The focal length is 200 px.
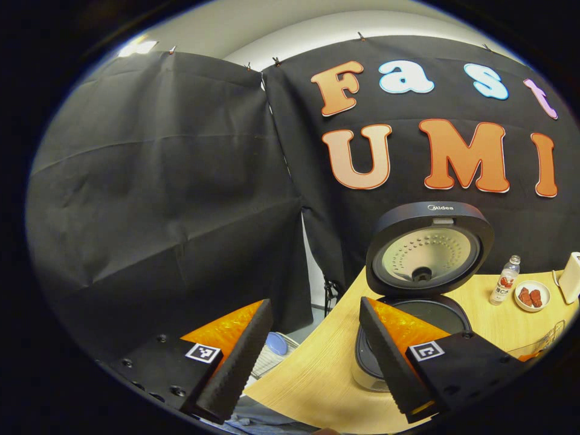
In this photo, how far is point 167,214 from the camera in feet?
1.708

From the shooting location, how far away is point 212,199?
66.2 centimetres

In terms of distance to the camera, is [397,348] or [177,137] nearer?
[397,348]

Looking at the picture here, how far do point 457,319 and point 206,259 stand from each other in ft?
2.371

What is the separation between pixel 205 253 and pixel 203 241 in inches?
1.84

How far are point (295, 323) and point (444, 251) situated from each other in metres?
1.230

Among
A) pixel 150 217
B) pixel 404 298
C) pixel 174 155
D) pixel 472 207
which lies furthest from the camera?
pixel 174 155

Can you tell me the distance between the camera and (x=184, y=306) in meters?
0.526

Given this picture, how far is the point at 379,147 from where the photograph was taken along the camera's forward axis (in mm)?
673

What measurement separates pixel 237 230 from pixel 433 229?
0.651 m

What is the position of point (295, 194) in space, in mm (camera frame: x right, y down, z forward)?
(31, -146, 1059)

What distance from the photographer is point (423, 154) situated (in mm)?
551

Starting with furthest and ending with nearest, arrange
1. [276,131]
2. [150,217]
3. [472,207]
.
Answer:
[276,131] → [150,217] → [472,207]

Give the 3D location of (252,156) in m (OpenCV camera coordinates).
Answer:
(-0.179, -0.320, 0.841)

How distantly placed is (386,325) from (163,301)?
0.645m

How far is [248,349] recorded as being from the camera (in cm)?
8.1

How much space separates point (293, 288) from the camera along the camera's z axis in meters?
1.082

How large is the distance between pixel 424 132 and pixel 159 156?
3.031 ft

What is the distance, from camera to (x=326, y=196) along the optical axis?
100.5 centimetres

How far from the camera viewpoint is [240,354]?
70 millimetres

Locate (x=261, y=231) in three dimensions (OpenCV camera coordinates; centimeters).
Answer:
(-12.3, 6.7, 83.3)

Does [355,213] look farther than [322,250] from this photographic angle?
No
